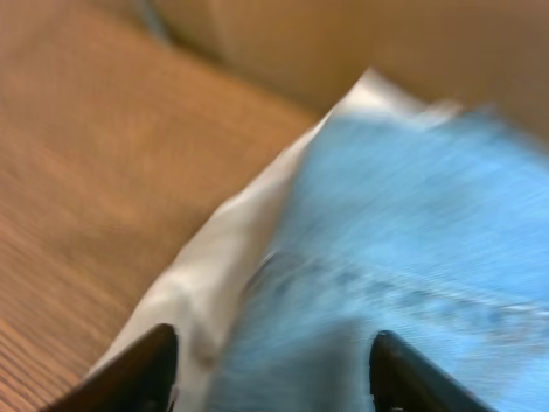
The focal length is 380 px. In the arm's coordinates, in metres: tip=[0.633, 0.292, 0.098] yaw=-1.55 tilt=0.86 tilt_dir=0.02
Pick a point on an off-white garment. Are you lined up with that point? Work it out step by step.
Off-white garment: at (190, 299)
Where the gripper would land if lowered vertically: (273, 350)
Gap right in the image ≈ -0.035 m
Gap up in the image ≈ 0.022 m
Image right, in the arm's axes = (cos(yaw), sin(yaw)) = (cos(-1.55), sin(-1.55)) = (0.021, -1.000)
Image up, in the arm's axes = (-sin(yaw), cos(yaw)) = (1.000, 0.021)
Move = gap right · image right + gap up · image up = -0.035 · (0.021, -1.000) + 0.022 · (1.000, 0.021) = (0.021, 0.035) m
Target = tip + move = (0.633, 0.292) + (0.021, 0.035) = (0.654, 0.327) m
Distance to move = √(0.021² + 0.035²) = 0.041 m
Lined up (within 0.02 m)? 0.041 ≥ 0.02, so no
